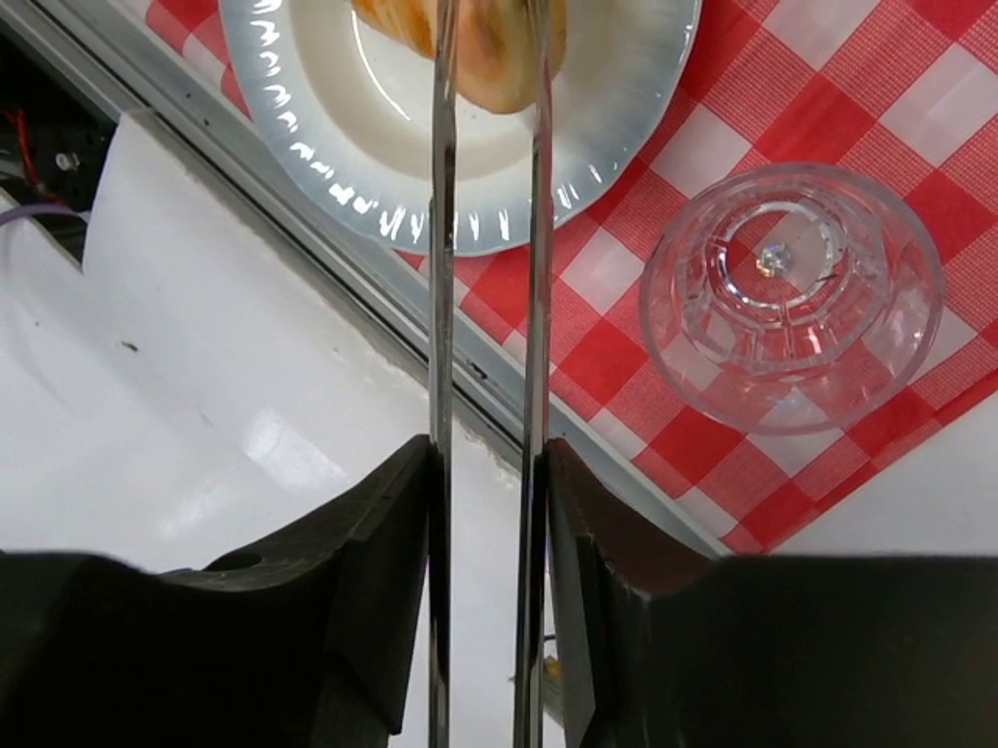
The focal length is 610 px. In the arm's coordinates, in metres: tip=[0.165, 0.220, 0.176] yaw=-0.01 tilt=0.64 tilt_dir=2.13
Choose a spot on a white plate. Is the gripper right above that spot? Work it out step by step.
White plate: pixel (337, 94)
Spot straight below the gripper: (627, 307)
Offset right in the image ≈ -0.133 m
Offset up in the image ≈ 0.094 m
Image right, in the arm's axes = (cos(yaw), sin(yaw)) = (cos(-0.01), sin(-0.01)) = (1.000, -0.010)
Image up, in the arm's axes = (-sin(yaw), cos(yaw)) = (0.010, 1.000)
Move = offset right × image right + offset up × image up = -0.133 × (1.000, -0.010) + 0.094 × (0.010, 1.000) = (-0.132, 0.095) m
Goal = tip + move = (0.165, 0.220) + (-0.132, 0.095) = (0.033, 0.315) m
Distance to move = √((-0.132)² + 0.095²) = 0.163 m
Lined up (within 0.02 m)? 0.163 ≥ 0.02, so no
